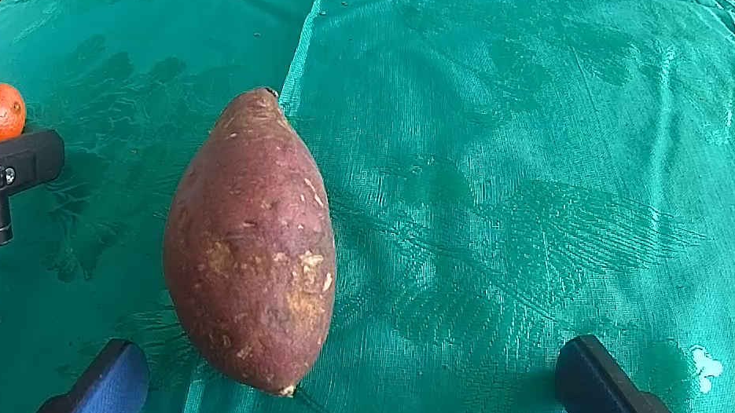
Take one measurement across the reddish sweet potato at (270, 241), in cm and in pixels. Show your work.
True size ≈ 3.7 cm
Edge pixels: (164, 246), (333, 239)
Size in the image = √((333 - 164)² + (246 - 239)²) = 169 px
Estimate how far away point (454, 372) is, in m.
0.112
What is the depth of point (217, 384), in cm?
11.3
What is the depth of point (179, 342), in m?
0.120
